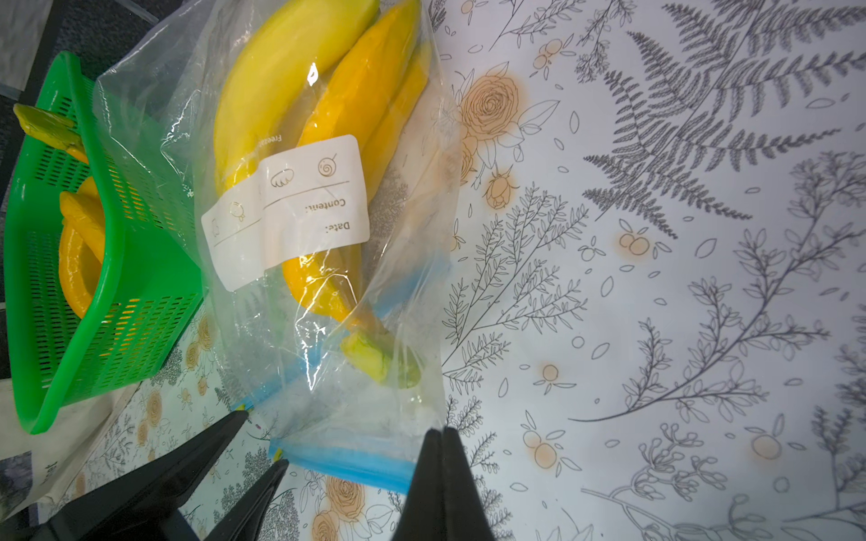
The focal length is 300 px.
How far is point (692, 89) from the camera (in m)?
0.153
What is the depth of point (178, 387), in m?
0.357
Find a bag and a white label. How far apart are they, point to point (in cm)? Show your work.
Bag: at (278, 109), depth ≈ 17.6 cm
White label: at (296, 211), depth ≈ 16.2 cm
Gap across the image ≈ 6.0 cm
Depth gap = 17.6 - 16.2 = 1.4 cm
Straight-line distance = sqrt(gap across the image^2 + depth gap^2) = sqrt(6.0^2 + 1.4^2) = 6.2 cm
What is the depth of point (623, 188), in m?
0.163
